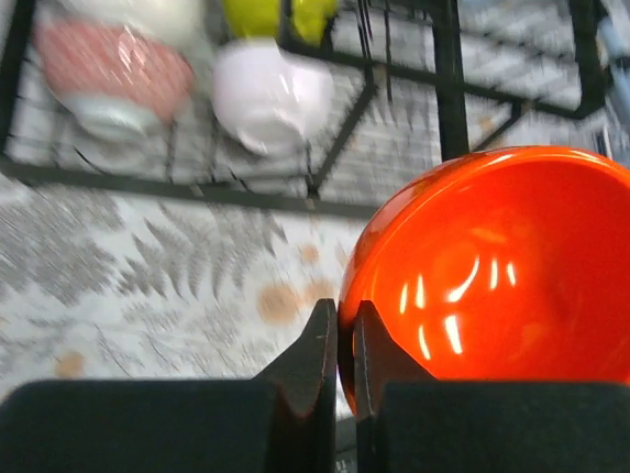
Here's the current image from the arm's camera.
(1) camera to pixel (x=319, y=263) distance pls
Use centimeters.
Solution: 46.4 cm.
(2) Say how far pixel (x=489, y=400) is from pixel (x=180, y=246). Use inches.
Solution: 16.8 in.
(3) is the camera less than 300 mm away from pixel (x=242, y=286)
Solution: No.
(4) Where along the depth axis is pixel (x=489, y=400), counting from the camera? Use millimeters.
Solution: 33 mm.
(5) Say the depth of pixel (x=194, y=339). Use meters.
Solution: 0.418 m.
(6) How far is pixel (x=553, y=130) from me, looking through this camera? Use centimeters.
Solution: 58.9 cm.
